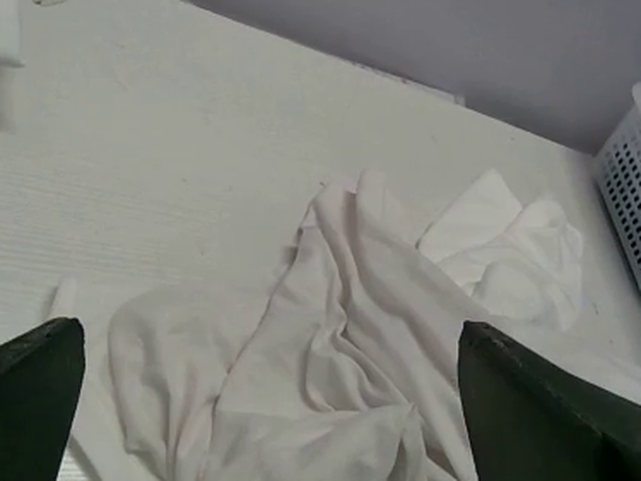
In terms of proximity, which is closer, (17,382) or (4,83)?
(17,382)

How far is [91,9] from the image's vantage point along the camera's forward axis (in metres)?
0.534

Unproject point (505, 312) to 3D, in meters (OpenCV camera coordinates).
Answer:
(0.138, 0.054, 0.508)

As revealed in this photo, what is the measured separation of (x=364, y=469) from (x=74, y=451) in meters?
0.156

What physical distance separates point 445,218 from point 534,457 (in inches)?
20.91

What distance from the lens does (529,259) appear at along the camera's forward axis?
2.078ft

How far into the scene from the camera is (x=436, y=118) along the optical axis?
709 mm

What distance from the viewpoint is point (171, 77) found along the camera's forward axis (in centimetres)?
54.0

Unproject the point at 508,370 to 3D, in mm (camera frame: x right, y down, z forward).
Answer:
(32, 22, 115)

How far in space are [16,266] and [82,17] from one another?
23.3 cm

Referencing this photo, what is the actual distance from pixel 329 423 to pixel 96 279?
172 mm

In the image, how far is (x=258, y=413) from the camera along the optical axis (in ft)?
1.337

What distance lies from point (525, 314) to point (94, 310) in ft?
1.062

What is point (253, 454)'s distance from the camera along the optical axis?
1.108ft

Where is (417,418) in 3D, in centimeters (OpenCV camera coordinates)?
(5.3, 9.7, 36.5)

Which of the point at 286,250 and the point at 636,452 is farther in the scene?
the point at 286,250

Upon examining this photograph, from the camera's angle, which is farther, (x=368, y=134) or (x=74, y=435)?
(x=368, y=134)

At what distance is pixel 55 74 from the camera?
48.1cm

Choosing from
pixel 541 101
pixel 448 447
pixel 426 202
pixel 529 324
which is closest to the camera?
pixel 448 447

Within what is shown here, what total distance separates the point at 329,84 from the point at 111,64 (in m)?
0.212

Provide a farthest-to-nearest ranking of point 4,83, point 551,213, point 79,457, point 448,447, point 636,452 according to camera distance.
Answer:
1. point 551,213
2. point 4,83
3. point 448,447
4. point 79,457
5. point 636,452

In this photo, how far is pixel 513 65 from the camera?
74.7 centimetres

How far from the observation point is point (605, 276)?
719 mm
